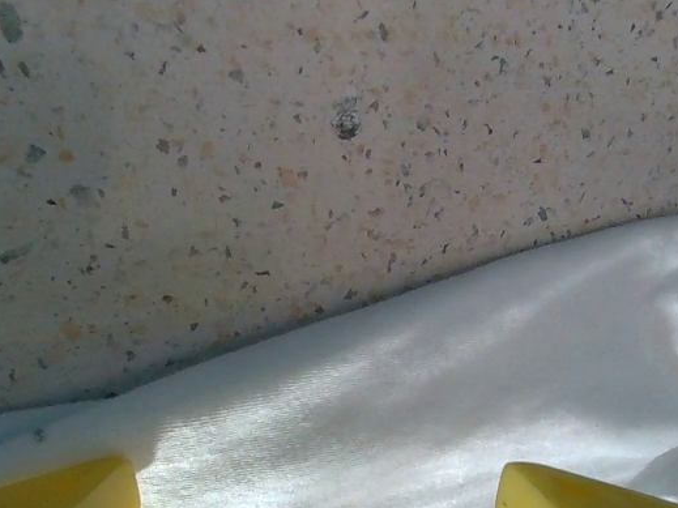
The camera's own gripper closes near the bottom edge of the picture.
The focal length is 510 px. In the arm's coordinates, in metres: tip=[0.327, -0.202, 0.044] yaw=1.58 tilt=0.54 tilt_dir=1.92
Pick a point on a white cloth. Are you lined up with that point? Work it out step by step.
White cloth: at (323, 464)
Spot straight below the gripper: (252, 413)
Error right in the image ≈ 0.020 m
Error up in the image ≈ -0.021 m
Image right, in the arm's axes = (cos(yaw), sin(yaw)) = (cos(1.58), sin(1.58)) = (-0.009, 1.000)
Image up, in the arm's axes = (-sin(yaw), cos(yaw)) = (-1.000, -0.009)
Move = error right × image right + error up × image up = 0.020 × (-0.009, 1.000) + (-0.021) × (-1.000, -0.009) = (0.021, 0.020) m
Target = tip + move = (0.327, -0.202) + (0.021, 0.020) = (0.348, -0.182) m
Distance to move = √(0.021² + 0.020²) = 0.029 m
Lined up (within 0.02 m)? 0.029 ≥ 0.02, so no
